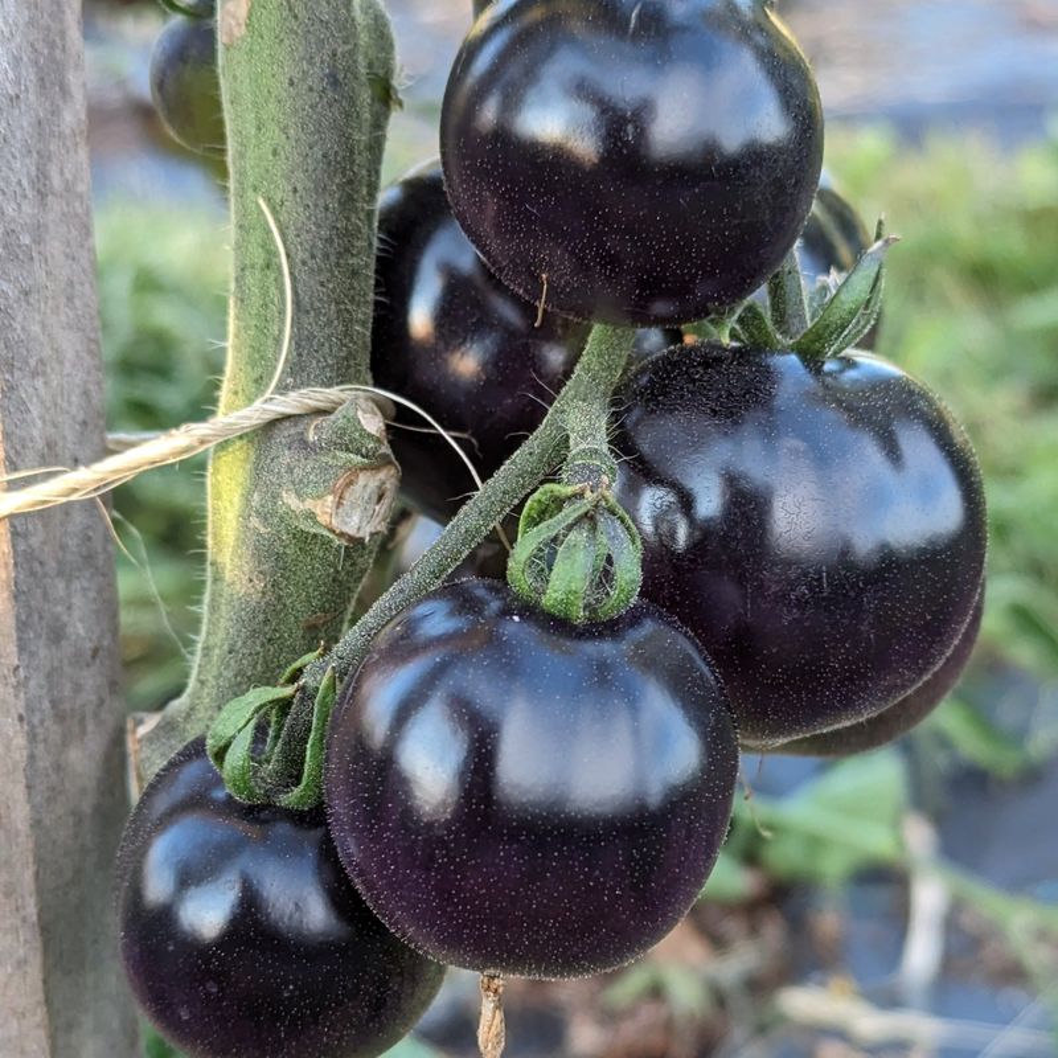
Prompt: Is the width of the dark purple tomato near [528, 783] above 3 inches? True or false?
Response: False.

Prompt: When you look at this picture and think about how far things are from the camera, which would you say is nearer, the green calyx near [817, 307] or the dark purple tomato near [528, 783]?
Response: dark purple tomato

